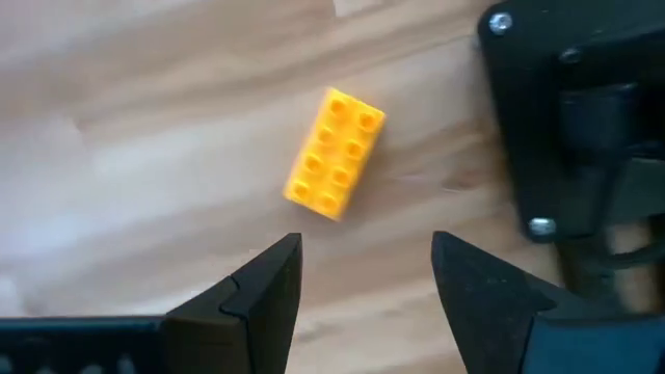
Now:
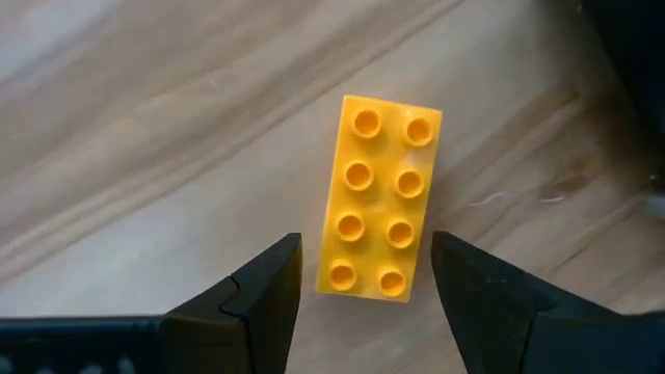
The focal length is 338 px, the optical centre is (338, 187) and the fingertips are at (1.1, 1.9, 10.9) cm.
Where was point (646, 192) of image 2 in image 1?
[510, 204]
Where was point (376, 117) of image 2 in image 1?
[343, 106]
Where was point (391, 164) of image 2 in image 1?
[347, 136]
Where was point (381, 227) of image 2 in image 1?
[331, 171]
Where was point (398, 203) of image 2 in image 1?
[345, 160]
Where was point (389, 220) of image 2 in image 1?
[336, 168]
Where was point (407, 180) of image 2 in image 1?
[354, 149]
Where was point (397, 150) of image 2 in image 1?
[352, 129]
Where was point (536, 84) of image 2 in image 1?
[458, 114]
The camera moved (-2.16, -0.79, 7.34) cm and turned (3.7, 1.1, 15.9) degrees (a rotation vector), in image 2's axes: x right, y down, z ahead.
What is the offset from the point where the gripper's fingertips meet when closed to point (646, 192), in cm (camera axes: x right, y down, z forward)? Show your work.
Match in image 1: (510, 204)
Lens distortion: small
Corrected for the turn = (510, 204) rotated by (-3.7, -1.1, -15.9) degrees = (503, 179)
Parallax in x = 503 − 646 = -143 px
Pixels from centre = 503 − 338 = 165 px
Depth = (focal length × move right − pixels from centre × move ahead) / parallax = (338 × (-2.16) − 165 × 7.34) / (-143) = (-730.08 − 1211.1) / (-143) = -1941.18 / (-143) = 13.6 cm
Right of the camera ≈ 12.6 cm
Down from the camera ≈ 0.2 cm
From the fingertips = (right, down, depth) − fingertips = (12.6, 0.2, 13.6) − (1.1, 1.9, 10.9) = (11.5, -1.7, 2.7) cm
Between the fingers? no
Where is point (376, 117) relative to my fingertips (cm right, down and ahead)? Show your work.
Match in image 1: (343, 106)
Lens distortion: small
Corrected for the turn = (343, 106) rotated by (-3.7, -1.1, -15.9) degrees = (317, 131)
Parallax in x = 317 − 376 = -59 px
Pixels from centre = 317 − 338 = -21 px
Depth = (focal length × move right − pixels from centre × move ahead) / parallax = (338 × (-2.16) − (-21) × 7.34) / (-59) = (-730.08 − (-154.14)) / (-59) = -575.94 / (-59) = 9.8 cm
Right of the camera = (x − centre x) × depth / focal length = (376 − 338) × 9.8 / 338 = 1.1 cm
Down from the camera = (y − centre y) × depth / focal length = (117 − 187) × 9.8 / 338 = -2.0 cm
From the fingertips = (right, down, depth) − fingertips = (1.1, -2.0, 9.8) − (1.1, 1.9, 10.9) = (0.0, -3.9, -1.1) cm
Between the fingers? no
